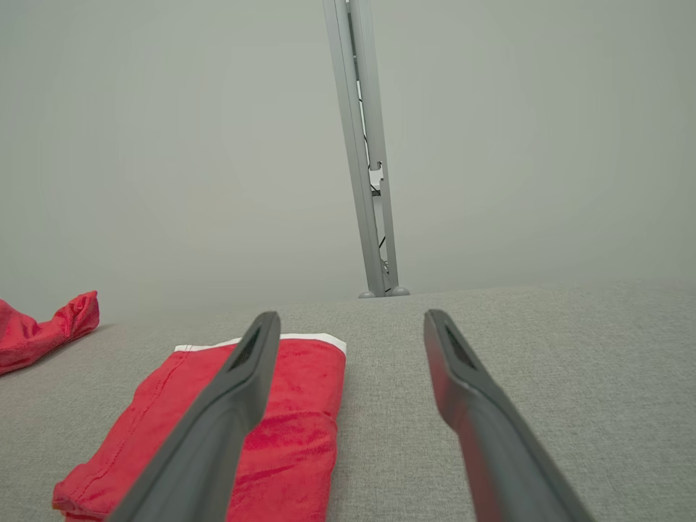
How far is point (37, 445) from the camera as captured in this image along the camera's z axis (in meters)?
0.283

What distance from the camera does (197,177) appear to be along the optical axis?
2.324 ft

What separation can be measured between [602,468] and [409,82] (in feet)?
1.937

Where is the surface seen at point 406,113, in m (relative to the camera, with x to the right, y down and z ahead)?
(0.102, -0.259, 0.628)

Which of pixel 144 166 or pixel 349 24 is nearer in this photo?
pixel 349 24

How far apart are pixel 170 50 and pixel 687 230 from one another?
3.244 ft

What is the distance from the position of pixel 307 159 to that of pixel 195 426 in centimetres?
64.9

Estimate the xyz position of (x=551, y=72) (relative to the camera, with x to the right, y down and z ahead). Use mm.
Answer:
(329, -305, 572)

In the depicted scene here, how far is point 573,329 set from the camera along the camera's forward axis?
13.02 inches

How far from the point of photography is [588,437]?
0.721 ft

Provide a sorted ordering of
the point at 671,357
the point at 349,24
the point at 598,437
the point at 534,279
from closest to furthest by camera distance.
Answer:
1. the point at 598,437
2. the point at 671,357
3. the point at 349,24
4. the point at 534,279

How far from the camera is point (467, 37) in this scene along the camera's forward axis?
57.1cm

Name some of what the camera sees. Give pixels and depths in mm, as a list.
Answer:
- folded garment [307,422]: 218 mm

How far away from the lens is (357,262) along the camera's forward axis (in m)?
0.739

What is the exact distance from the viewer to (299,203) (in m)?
0.705

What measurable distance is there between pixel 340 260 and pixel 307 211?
0.398 feet

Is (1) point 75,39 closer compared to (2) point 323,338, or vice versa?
(2) point 323,338

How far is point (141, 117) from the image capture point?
0.675 meters
